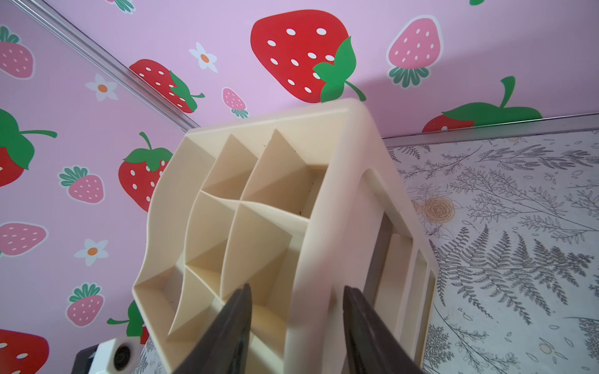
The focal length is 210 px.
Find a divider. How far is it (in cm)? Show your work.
Pixel: (227, 177)
Endpoints: (218, 196), (245, 146)
Apparent size = sqrt((245 - 218)**2 + (196 - 146)**2) = 57 px
Actual size ~ 4.7 cm
Distance from the camera = focal length * actual size / apparent size = 210 * 4.7 / 57 = 17.3 cm
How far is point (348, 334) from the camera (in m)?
0.083
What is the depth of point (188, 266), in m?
0.173
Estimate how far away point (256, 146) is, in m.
0.182
